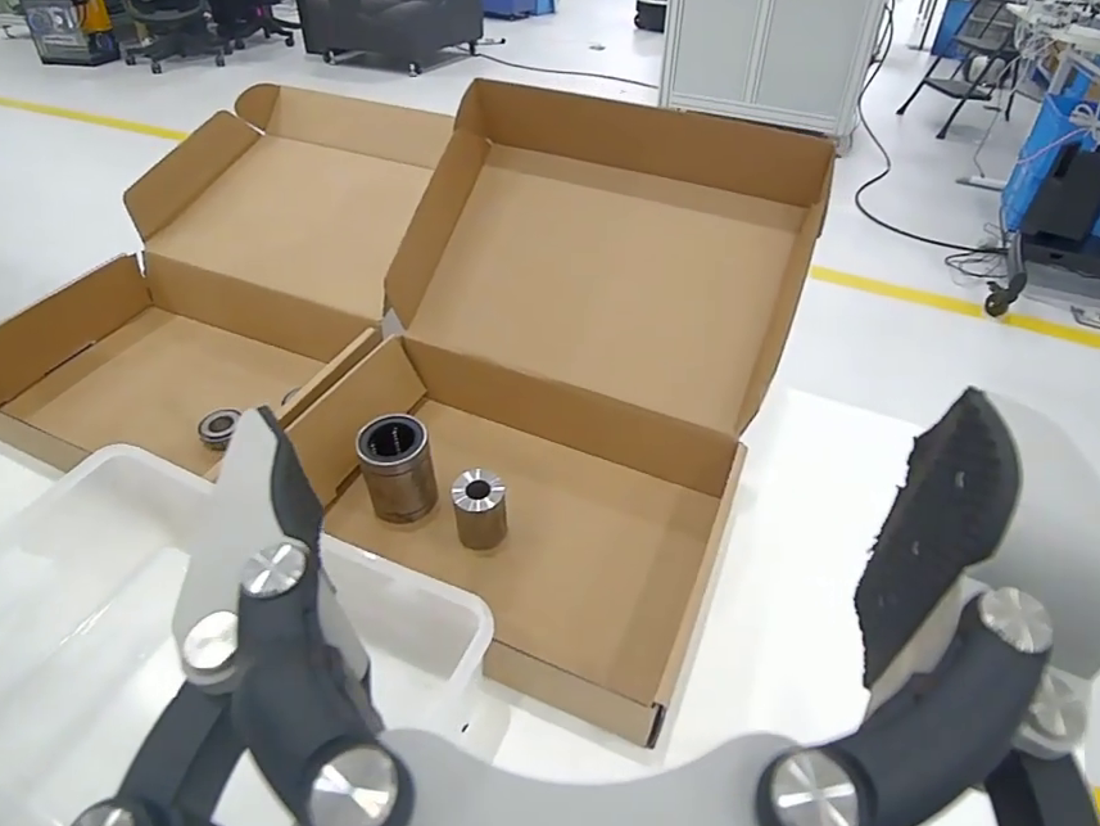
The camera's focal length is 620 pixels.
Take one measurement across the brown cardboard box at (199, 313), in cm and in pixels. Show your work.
True span ≈ 46.8 cm
Edge pixels: (39, 458), (423, 113)
Span in the image = sqrt((423 - 39)^2 + (458 - 113)^2) = 516 px
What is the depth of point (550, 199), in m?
0.536
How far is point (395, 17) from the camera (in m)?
2.603
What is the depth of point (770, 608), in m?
0.425
